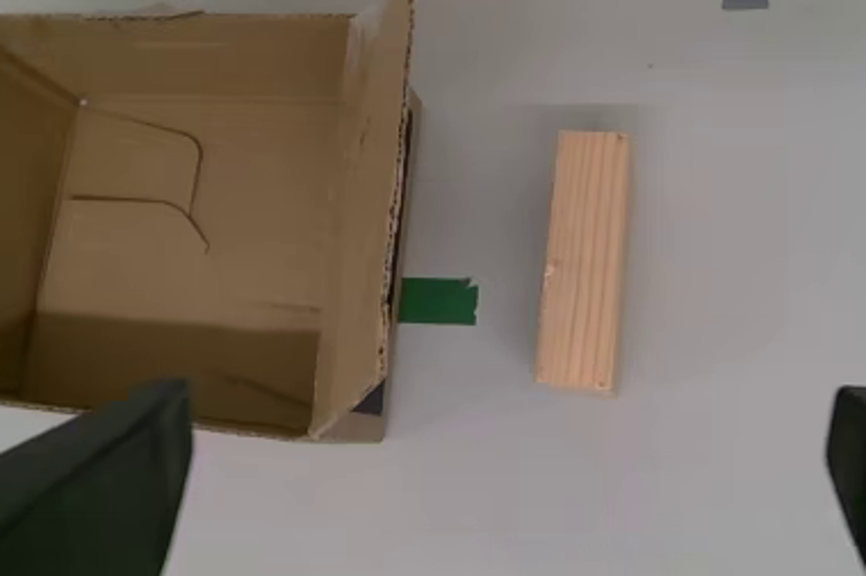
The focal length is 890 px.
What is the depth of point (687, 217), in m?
0.473
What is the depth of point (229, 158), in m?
0.536
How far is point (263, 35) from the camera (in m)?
0.452
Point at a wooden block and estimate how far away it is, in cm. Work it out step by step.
Location: (593, 162)
Opposite edges: (574, 389), (593, 132)
Apparent span = sqrt((593 - 574)**2 + (389 - 132)**2) = 258 px
True span ~ 12.4 cm
Distance = focal length * true span / apparent span = 890 * 12.4 / 258 = 42.8 cm
